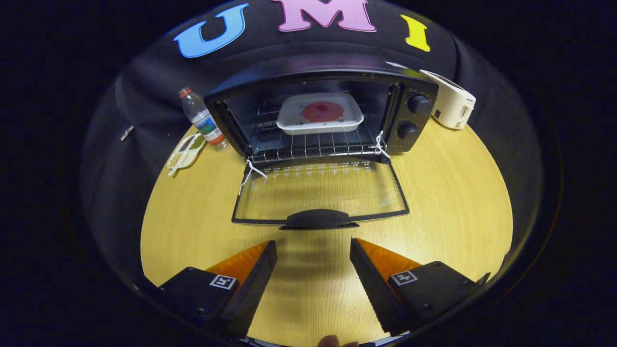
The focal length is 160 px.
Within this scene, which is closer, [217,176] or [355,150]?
[355,150]

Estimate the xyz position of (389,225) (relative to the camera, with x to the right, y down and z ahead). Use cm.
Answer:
(12.2, 8.4, 22.1)

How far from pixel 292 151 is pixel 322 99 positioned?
13.9cm

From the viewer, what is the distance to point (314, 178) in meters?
0.278

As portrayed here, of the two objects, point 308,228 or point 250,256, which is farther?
point 308,228

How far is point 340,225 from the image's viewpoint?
23.0cm

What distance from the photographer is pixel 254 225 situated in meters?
0.249

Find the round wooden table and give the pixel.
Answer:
[458, 202]

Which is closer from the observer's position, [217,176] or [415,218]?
[415,218]

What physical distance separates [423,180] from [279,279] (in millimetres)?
325

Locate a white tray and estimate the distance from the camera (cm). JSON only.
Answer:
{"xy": [288, 117], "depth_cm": 25.0}

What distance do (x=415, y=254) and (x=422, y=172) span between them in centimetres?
17.9

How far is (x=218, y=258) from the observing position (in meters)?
0.219

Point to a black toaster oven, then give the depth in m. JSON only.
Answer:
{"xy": [414, 91], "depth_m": 0.152}

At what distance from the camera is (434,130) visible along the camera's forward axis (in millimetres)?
326

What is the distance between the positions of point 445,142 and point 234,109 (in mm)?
486

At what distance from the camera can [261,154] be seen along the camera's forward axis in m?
0.266

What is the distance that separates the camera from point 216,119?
189mm

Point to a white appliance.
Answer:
(450, 103)

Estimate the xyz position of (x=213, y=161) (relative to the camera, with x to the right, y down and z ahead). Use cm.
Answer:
(-25.0, -5.2, 33.9)

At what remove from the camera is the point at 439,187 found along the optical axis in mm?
239

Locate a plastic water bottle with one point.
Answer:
(200, 117)
